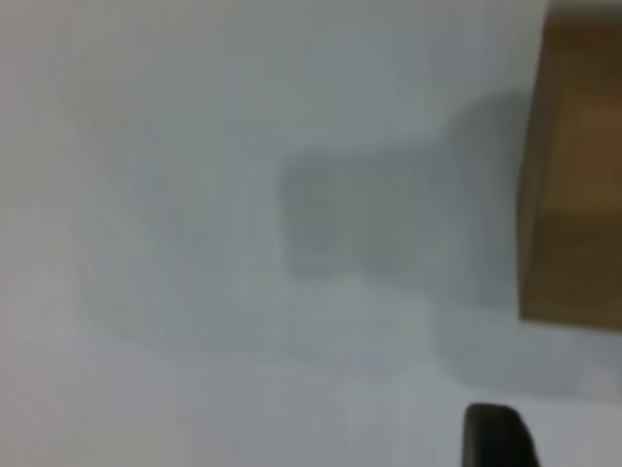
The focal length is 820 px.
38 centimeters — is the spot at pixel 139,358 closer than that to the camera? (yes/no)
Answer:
yes
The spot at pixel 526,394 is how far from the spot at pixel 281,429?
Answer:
around 56 millimeters
